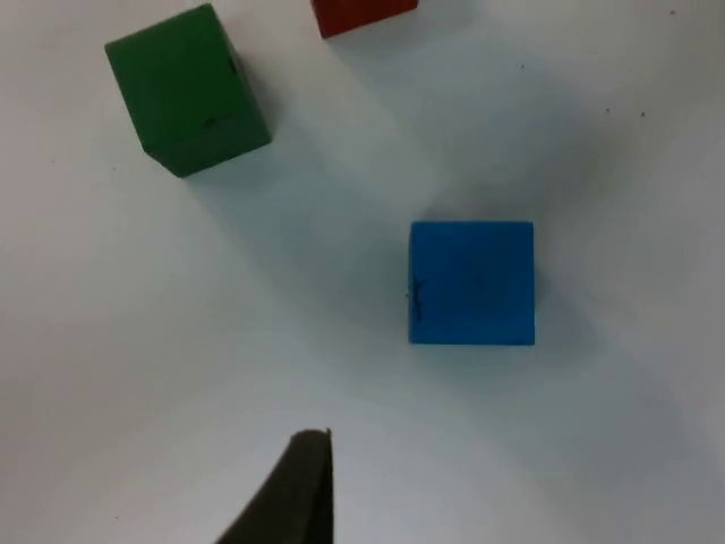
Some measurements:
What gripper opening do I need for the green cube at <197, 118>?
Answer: Roughly 5.0 centimetres
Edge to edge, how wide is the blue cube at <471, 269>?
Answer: Roughly 4.9 centimetres
